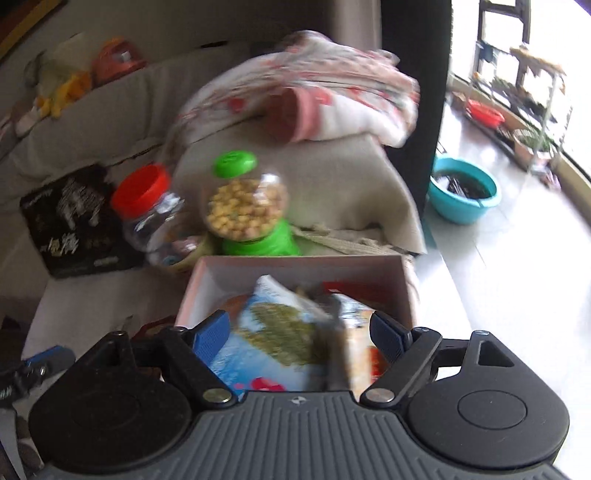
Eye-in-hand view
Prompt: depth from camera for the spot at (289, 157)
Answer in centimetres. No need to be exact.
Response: About 28 cm.

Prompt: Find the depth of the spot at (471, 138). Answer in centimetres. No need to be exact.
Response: That's 169 cm.

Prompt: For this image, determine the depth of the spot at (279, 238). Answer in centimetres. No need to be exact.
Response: Maybe 28 cm.

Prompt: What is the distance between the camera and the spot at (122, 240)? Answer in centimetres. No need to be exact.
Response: Close to 32 cm.

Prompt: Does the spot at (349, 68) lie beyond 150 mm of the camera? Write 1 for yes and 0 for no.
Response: 1

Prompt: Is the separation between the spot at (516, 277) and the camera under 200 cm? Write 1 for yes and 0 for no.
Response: 1

